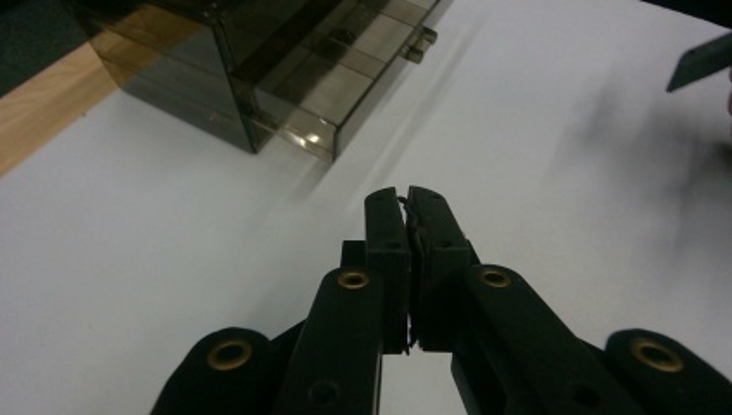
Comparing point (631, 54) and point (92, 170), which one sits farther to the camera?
point (631, 54)

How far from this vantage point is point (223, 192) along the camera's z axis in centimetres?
25.7

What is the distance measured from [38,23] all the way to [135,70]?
1538 millimetres

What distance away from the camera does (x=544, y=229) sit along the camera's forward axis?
0.831ft

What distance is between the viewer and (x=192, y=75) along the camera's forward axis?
22.7 centimetres

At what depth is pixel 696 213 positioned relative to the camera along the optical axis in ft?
0.866

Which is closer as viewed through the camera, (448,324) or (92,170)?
(448,324)

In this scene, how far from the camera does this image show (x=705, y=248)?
251 millimetres

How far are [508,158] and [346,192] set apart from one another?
0.125 m

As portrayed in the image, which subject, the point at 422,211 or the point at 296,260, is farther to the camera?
the point at 296,260

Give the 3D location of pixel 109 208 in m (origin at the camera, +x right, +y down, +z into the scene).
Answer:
(-0.170, 0.000, 0.247)

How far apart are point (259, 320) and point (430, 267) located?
16.4cm

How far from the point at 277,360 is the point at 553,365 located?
0.042 metres

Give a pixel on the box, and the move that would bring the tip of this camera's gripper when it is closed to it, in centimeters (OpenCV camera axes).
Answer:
(285,78), offset (-6.6, -9.8, 14.8)

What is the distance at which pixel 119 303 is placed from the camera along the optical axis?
217 millimetres

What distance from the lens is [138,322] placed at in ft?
0.697

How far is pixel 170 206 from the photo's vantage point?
0.249m

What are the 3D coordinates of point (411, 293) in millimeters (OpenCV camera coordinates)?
(10, 19, 85)
